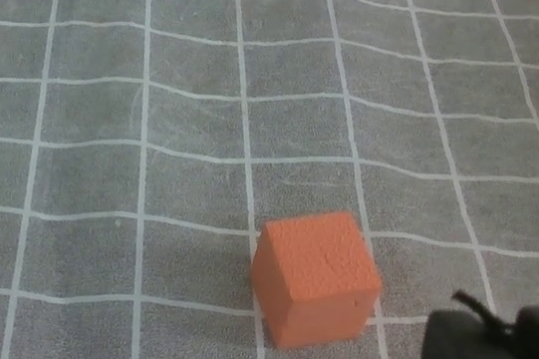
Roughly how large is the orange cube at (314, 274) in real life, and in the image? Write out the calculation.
Real size: about 4.8 cm
Edges: (306, 216), (325, 342)
Size in pixels = sqrt((325 - 306)^2 + (342 - 216)^2) = 127 px
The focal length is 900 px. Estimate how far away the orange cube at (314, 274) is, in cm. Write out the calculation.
Depth = focal length * real size / size in pixels = 900 * 4.8 / 127 = 34.0 cm
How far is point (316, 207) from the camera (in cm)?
38.7
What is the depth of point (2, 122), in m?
0.40
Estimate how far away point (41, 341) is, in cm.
33.4
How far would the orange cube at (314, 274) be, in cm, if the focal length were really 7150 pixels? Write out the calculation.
Depth = focal length * real size / size in pixels = 7150 * 4.8 / 127 = 270.2 cm
